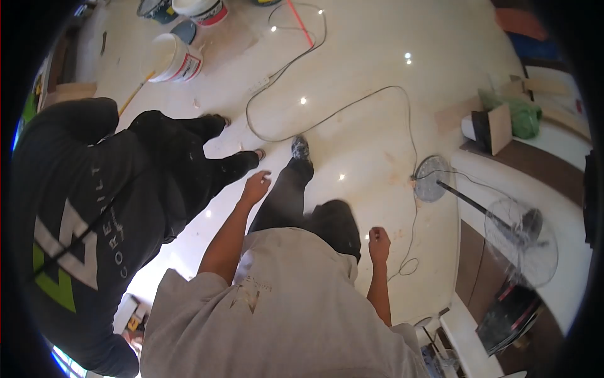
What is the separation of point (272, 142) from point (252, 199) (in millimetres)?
783

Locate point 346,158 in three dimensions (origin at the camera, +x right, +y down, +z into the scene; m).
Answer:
(0.281, -0.278, 1.275)

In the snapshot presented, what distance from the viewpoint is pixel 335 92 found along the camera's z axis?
113.0 cm

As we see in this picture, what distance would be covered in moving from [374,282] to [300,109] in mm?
1086

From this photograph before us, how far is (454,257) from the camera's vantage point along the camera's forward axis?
5.966 ft

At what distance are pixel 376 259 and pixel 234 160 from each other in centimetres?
74.9

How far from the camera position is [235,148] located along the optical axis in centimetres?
122.4

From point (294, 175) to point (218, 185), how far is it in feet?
1.11

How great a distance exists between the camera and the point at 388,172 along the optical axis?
132.2 centimetres

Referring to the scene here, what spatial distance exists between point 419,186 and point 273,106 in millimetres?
1260

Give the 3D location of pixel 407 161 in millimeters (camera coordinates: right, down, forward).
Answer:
(778, -287, 1296)

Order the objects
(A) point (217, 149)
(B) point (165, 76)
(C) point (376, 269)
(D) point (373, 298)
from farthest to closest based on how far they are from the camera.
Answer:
(A) point (217, 149) → (B) point (165, 76) → (C) point (376, 269) → (D) point (373, 298)

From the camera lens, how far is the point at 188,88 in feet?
3.29

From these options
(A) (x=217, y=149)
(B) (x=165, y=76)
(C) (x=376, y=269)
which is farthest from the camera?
(A) (x=217, y=149)

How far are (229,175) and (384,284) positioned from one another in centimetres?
77.5

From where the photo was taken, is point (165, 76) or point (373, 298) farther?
point (165, 76)

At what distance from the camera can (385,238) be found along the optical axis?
626 mm

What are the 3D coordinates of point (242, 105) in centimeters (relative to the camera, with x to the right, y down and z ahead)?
(-41.1, -61.2, 111.5)

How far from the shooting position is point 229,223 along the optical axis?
464 millimetres

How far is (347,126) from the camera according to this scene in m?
1.22

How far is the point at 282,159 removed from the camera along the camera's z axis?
4.149ft

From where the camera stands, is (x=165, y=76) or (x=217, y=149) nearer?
(x=165, y=76)
